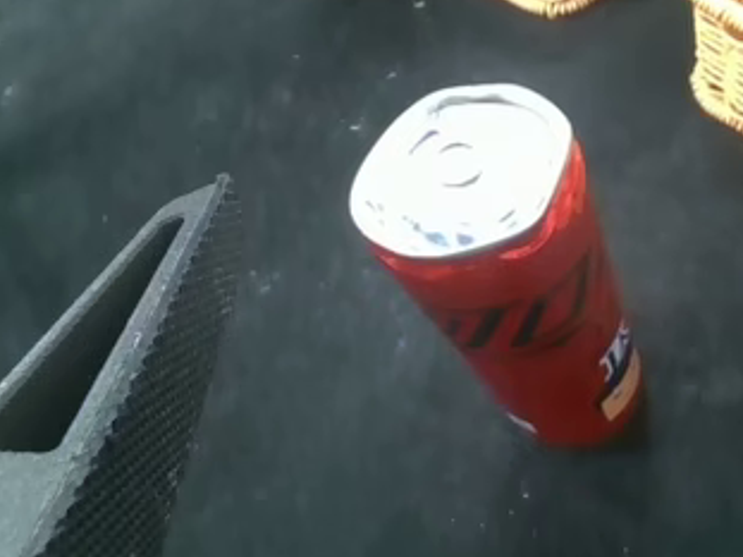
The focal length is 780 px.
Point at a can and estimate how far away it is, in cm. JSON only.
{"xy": [510, 266], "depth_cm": 18.7}
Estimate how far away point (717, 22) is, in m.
0.308
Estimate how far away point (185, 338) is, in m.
0.105
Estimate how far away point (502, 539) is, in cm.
28.6
